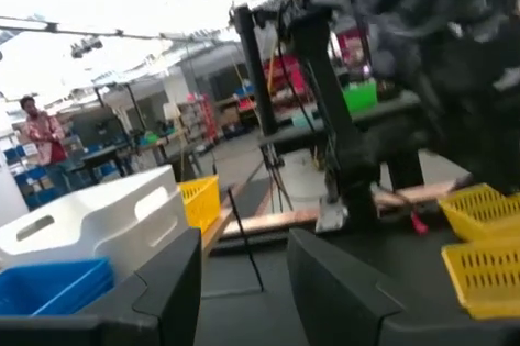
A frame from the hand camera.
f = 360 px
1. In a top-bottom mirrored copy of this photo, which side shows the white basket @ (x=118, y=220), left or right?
left
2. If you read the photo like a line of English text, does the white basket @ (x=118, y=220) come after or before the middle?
before
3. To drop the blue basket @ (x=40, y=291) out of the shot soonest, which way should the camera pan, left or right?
right
